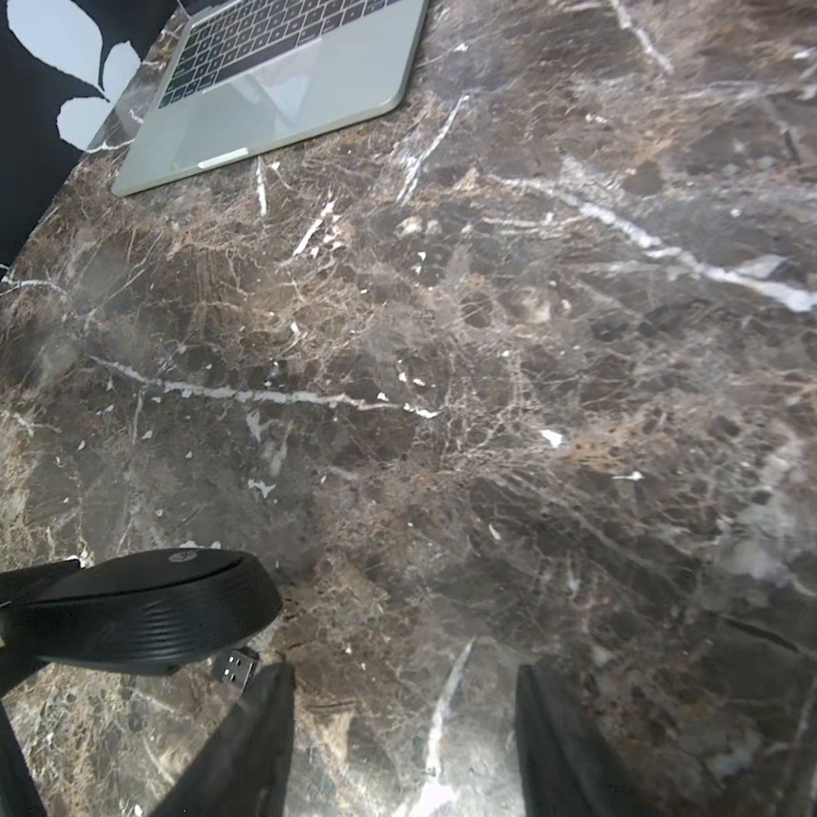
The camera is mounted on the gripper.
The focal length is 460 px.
The left/right displacement of the laptop relative to the tool tip is 0.10 m left.
For pointing at the laptop, the required shift in the wrist image is up.
In the pointing direction, the distance still to close between the jaws and the laptop is 0.38 m.
